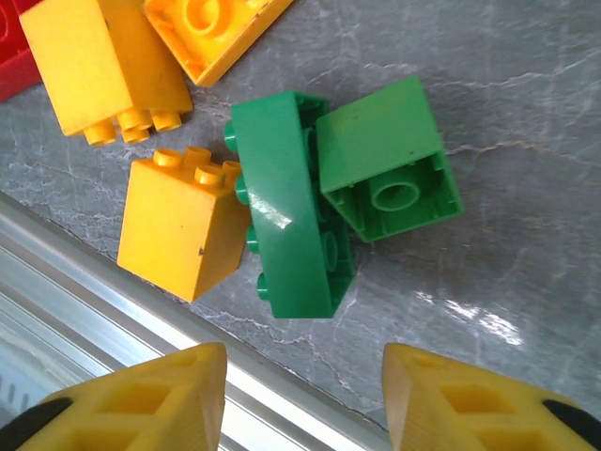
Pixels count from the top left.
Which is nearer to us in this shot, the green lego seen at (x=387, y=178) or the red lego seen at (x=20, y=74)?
the green lego
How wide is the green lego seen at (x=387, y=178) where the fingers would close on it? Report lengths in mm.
around 31 mm
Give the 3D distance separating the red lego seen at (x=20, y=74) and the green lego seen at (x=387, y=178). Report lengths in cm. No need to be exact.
around 15 cm
